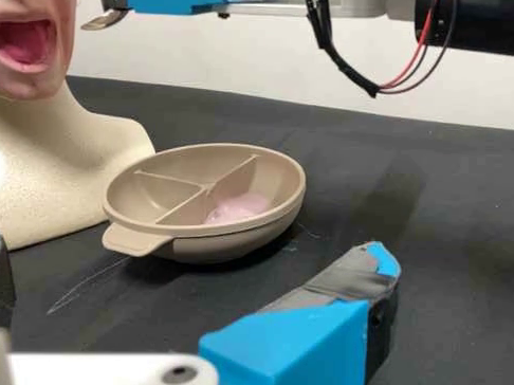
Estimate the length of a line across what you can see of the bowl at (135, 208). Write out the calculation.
Actual size ≈ 15.9 cm
Edges: (104, 203), (301, 203)
Size in the image = 301 − 104 = 197 px
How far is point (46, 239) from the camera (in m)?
0.416
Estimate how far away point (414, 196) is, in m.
0.475
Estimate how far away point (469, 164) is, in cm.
53.5
